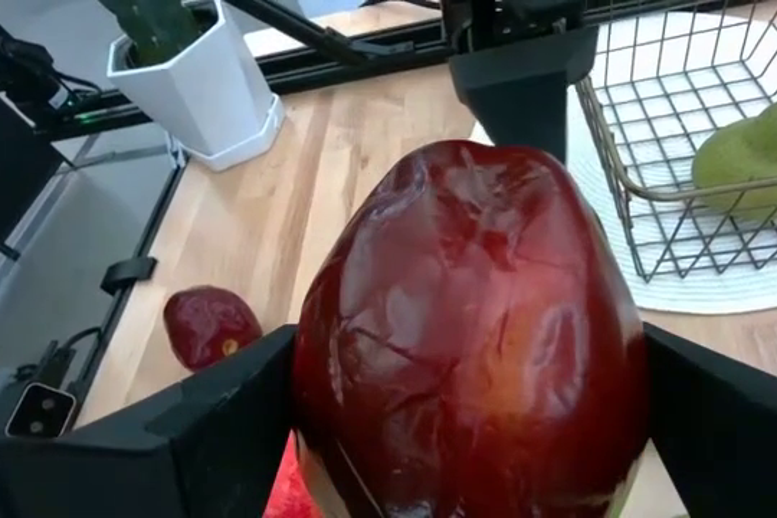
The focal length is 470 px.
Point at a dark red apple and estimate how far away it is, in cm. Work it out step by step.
Position in the image: (210, 323)
Endpoints: (170, 340), (246, 302)
Size in the image = √((246 - 170)² + (340 - 302)²) = 85 px
Actual size ≈ 6.2 cm
Depth = focal length · actual size / size in the image = 470 · 6.2 / 85 = 34.3 cm
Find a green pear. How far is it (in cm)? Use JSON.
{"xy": [767, 146], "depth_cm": 30.7}
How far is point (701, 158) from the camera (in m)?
0.338
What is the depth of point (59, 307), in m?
1.687
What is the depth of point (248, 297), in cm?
42.8
